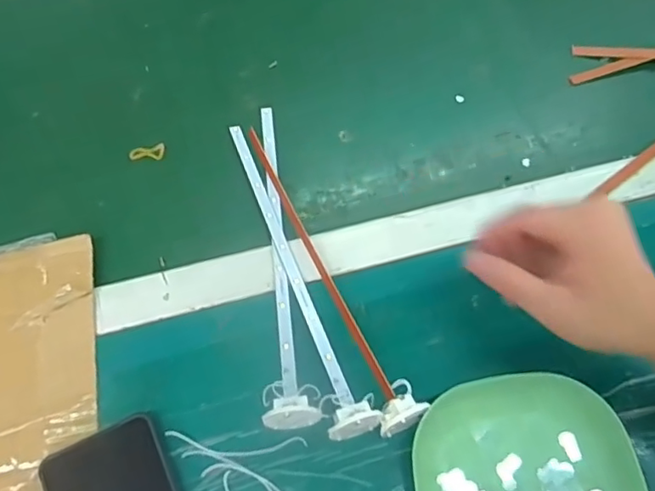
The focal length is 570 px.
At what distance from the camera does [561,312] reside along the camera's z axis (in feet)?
1.07

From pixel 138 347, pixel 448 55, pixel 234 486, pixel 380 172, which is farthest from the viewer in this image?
pixel 448 55

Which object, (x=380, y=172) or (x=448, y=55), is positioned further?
(x=448, y=55)

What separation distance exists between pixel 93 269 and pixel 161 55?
23.6cm

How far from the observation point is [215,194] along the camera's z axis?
49.6 cm

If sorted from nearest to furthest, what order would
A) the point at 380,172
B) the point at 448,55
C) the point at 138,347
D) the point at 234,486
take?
the point at 234,486
the point at 138,347
the point at 380,172
the point at 448,55

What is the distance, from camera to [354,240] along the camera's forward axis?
0.46 metres

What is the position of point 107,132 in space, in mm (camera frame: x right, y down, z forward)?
(-206, -105, 534)

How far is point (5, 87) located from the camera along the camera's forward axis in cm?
56.3

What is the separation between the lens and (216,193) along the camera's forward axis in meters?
0.49

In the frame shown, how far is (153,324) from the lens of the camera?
439 mm

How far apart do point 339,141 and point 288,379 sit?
0.23 m

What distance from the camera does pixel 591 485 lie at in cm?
38.0

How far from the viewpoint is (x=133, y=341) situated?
434 millimetres

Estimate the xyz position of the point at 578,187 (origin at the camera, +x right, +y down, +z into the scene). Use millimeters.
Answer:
(213, -49, 477)

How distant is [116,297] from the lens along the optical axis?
1.473 feet

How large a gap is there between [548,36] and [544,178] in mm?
178

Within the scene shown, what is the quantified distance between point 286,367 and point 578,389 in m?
0.20

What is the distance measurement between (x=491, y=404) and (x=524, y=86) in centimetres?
31.5

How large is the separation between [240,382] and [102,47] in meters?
0.38

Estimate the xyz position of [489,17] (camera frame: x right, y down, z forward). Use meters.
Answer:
(0.167, -0.235, 0.582)

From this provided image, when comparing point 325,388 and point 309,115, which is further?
point 309,115

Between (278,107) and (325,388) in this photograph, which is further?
(278,107)
